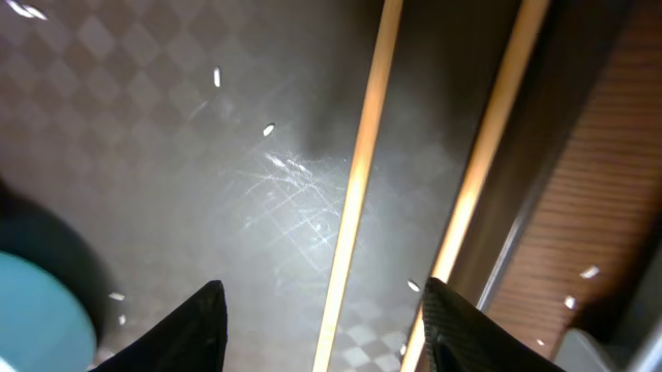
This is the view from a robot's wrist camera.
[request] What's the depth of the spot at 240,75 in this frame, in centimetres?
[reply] approx. 12 centimetres
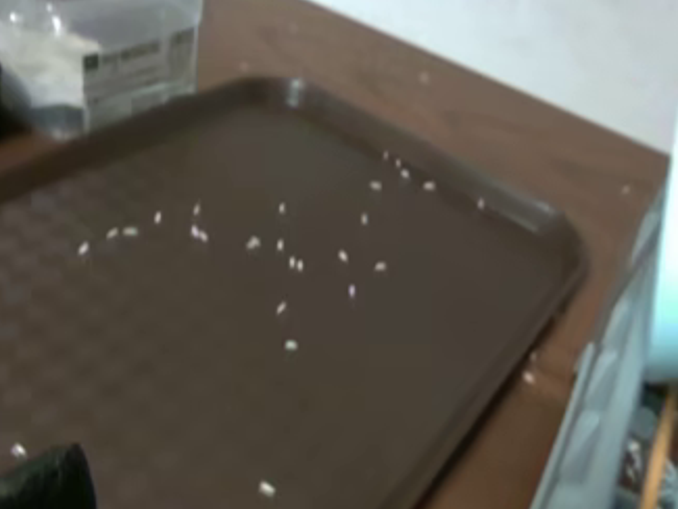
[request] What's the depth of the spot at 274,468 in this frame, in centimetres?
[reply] approx. 30 centimetres
